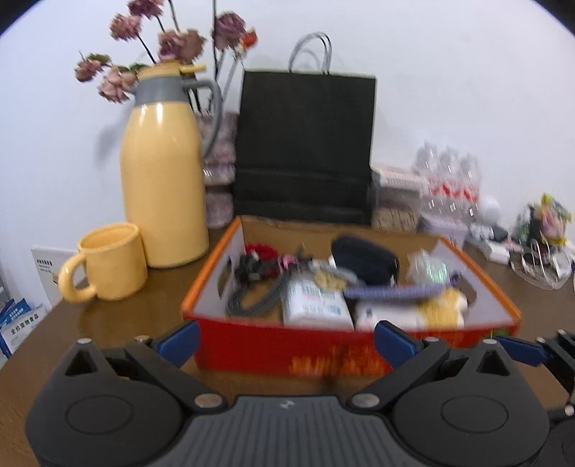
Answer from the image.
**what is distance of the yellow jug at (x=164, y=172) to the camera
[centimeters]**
34.0 centimeters

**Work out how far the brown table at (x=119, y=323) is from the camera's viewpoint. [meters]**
0.272 meters

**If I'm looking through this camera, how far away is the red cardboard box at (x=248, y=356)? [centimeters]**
21.3 centimeters

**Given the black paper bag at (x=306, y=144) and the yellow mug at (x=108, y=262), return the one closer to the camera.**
The yellow mug

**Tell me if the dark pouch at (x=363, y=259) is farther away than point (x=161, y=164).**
No

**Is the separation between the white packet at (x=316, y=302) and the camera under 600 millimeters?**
Yes

